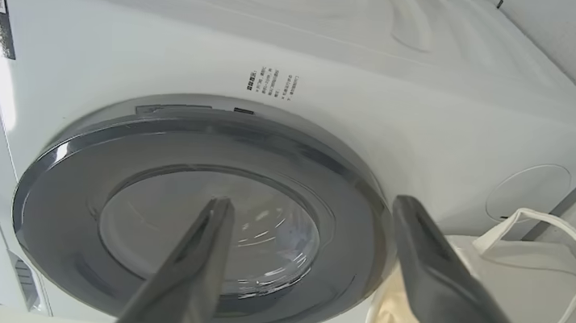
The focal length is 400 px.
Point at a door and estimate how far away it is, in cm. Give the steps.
Pixel: (64, 217)
Edges: (21, 183), (384, 256)
Apparent size = √((384 − 21)² + (256 − 183)²) = 370 px
Actual size ≈ 42.9 cm
Distance = focal length × actual size ÷ apparent size = 400 × 42.9 ÷ 370 = 46.4 cm
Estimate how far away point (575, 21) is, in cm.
60.8
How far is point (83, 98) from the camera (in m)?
0.40
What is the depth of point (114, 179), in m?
0.44
